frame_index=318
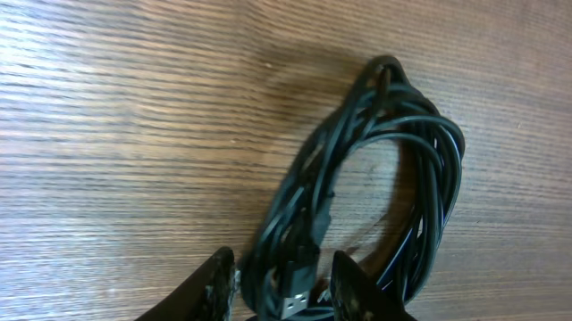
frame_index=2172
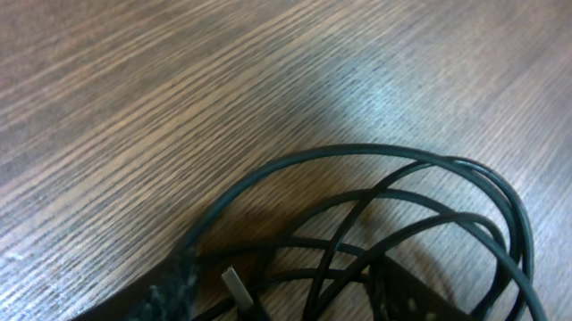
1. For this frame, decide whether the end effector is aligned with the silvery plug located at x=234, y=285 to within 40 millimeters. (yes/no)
Yes
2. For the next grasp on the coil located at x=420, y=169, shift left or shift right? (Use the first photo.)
Right
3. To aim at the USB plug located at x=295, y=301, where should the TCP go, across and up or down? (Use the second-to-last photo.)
4 millimeters to the right, 25 millimeters down
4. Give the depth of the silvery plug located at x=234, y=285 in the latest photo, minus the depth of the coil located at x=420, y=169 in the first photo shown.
-36 millimeters
